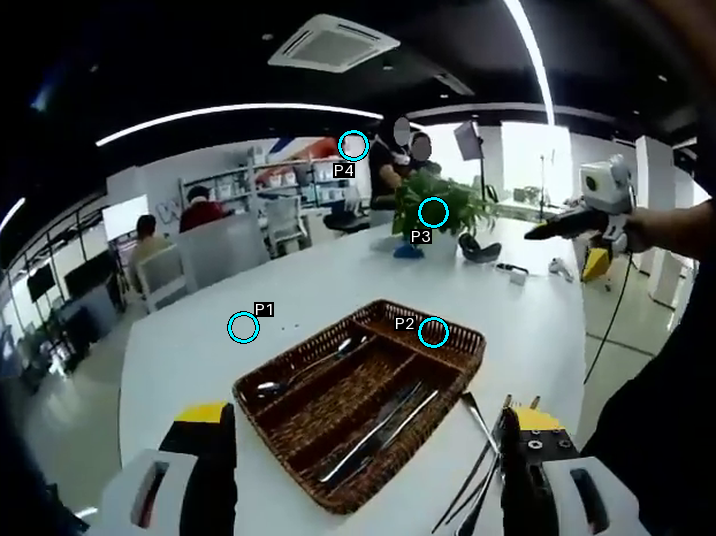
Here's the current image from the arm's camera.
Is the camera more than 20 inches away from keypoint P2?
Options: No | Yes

No

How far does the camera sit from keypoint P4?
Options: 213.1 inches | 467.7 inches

213.1 inches

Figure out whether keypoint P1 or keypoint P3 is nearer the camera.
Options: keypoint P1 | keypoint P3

keypoint P1

